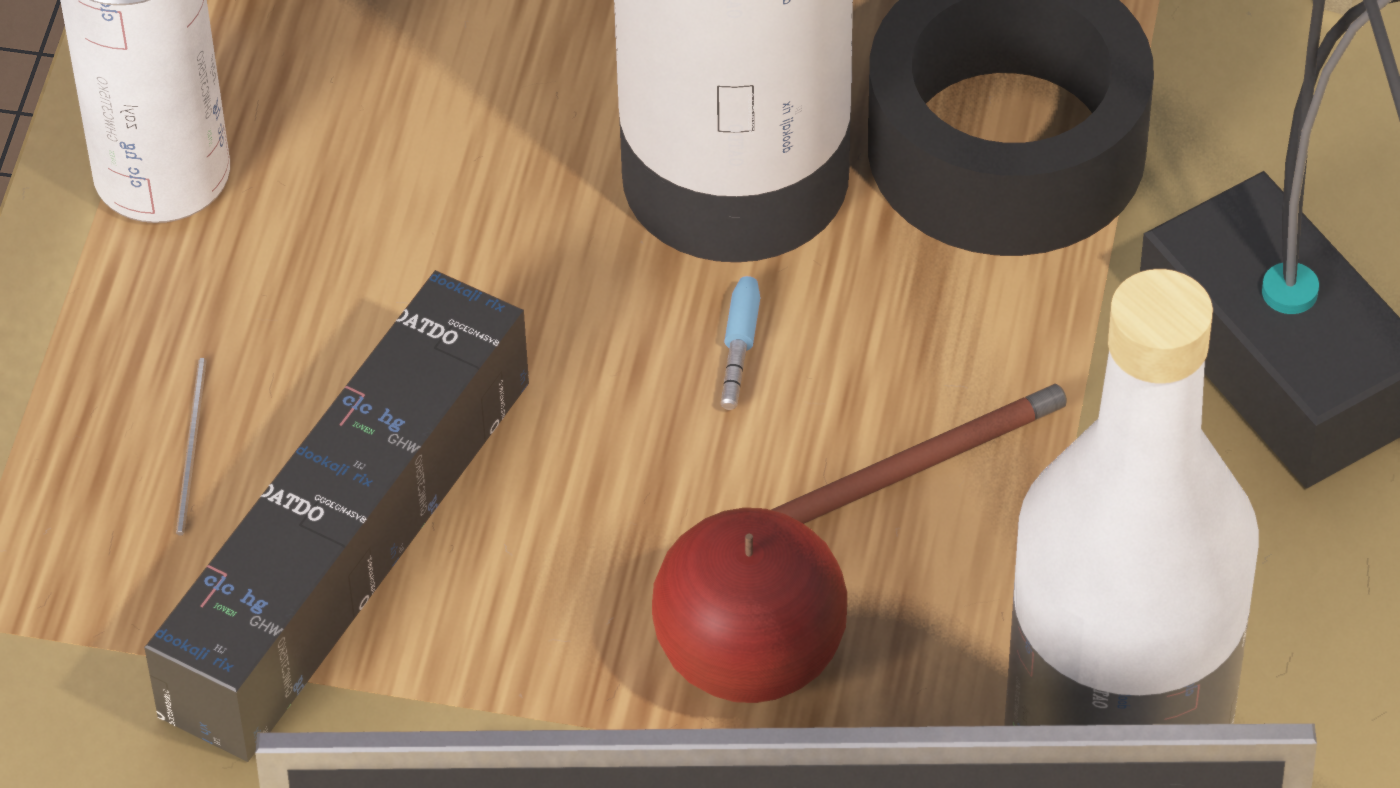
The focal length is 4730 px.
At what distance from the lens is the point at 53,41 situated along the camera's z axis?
2.797m

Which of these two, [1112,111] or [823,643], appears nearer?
[823,643]

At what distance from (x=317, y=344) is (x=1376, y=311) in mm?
395

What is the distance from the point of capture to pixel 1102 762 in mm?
1432

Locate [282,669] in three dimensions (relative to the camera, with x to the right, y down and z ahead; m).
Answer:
(-0.147, 0.097, 1.662)

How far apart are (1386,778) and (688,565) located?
257 mm

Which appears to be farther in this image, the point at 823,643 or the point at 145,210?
the point at 145,210

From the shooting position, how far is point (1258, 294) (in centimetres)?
173.5

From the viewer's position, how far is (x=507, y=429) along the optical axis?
1.755 m

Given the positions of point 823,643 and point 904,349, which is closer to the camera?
point 823,643

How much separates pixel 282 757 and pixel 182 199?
0.423 m

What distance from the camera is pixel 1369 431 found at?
172.8 centimetres

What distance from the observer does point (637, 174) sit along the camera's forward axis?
1.791 meters

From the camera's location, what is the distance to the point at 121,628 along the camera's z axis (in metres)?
1.704

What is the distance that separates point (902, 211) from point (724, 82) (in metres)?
0.124

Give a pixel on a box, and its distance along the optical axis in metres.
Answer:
(338,516), 1.675 metres

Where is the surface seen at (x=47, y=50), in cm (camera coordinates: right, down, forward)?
(-38.6, -20.3, 279.3)

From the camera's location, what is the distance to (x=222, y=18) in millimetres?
1879
